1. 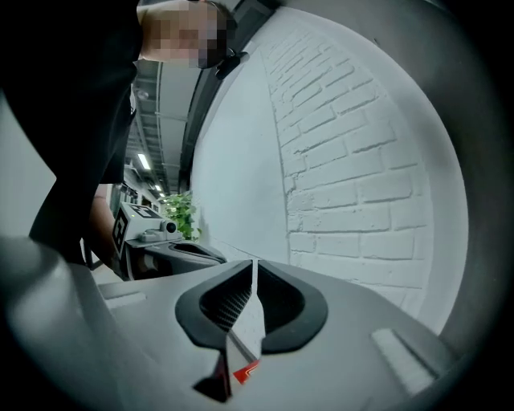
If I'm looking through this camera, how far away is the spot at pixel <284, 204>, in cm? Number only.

41.9

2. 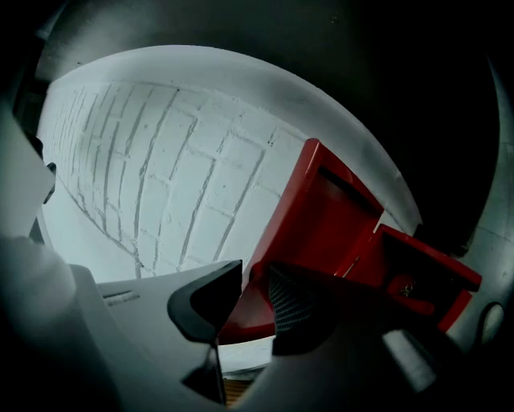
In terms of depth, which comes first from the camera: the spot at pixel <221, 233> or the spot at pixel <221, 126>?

spot at pixel <221, 126>

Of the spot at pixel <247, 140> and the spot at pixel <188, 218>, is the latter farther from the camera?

yes

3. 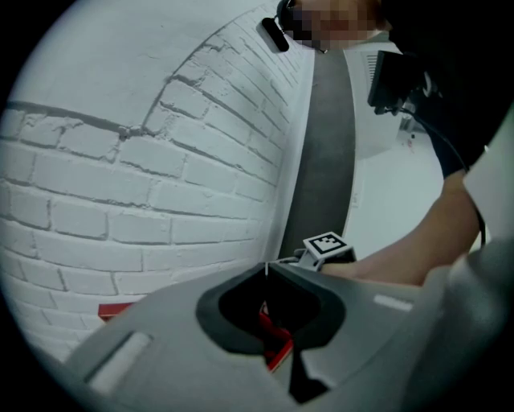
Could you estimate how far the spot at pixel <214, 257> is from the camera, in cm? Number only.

28.8

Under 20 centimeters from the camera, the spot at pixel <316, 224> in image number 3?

no

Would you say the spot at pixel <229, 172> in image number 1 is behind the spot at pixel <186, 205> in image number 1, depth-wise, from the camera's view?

no

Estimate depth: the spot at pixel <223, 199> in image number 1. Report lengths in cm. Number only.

90.2

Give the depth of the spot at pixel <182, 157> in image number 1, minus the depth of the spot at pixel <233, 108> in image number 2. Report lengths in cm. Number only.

294.3

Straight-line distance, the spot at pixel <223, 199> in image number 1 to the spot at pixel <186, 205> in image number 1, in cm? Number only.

74.8

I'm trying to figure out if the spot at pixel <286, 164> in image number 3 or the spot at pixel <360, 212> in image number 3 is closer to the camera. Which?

spot at pixel <286, 164> in image number 3

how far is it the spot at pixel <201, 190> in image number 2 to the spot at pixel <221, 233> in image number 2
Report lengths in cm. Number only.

8.5

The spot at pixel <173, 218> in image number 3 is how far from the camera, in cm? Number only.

20.3

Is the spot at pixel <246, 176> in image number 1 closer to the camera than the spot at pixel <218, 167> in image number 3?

no

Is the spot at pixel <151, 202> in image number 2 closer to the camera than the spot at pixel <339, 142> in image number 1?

yes

